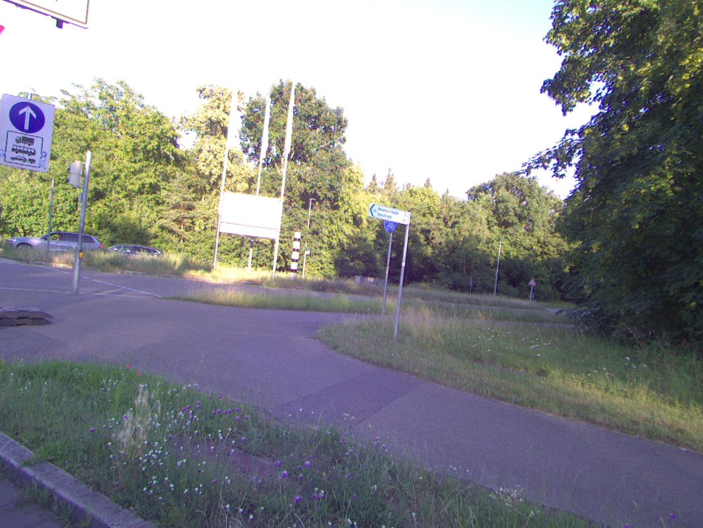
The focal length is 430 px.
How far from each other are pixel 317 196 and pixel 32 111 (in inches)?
1770

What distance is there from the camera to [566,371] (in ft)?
25.4

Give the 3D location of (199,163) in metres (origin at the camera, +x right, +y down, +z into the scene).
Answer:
(-17.94, -11.31, 50.44)

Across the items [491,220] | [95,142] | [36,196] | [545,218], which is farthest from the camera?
[545,218]

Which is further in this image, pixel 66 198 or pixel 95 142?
pixel 95 142

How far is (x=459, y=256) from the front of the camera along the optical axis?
208 feet

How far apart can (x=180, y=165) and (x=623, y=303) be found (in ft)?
167

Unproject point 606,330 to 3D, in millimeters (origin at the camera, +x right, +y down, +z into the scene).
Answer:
(7664, 1917, 13410)

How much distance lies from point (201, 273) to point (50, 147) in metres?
15.7

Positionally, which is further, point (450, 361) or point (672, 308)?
point (672, 308)

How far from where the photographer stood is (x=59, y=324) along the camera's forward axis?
6.97 m

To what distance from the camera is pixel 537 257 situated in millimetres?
78983

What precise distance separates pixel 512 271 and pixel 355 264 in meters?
32.6

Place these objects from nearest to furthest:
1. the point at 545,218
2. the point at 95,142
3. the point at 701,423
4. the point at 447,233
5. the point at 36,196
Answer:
the point at 701,423, the point at 36,196, the point at 95,142, the point at 447,233, the point at 545,218

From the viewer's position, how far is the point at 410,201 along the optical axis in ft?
246

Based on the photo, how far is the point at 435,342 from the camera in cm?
858

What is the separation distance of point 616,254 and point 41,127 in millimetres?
11268

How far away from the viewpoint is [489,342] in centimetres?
994

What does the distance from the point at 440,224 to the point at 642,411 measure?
60.1 m

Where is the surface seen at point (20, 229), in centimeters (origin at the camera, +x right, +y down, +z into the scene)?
(-2891, -294, 3647)

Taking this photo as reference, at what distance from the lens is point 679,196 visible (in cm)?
855

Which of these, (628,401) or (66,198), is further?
(66,198)

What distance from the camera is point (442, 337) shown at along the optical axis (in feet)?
29.5
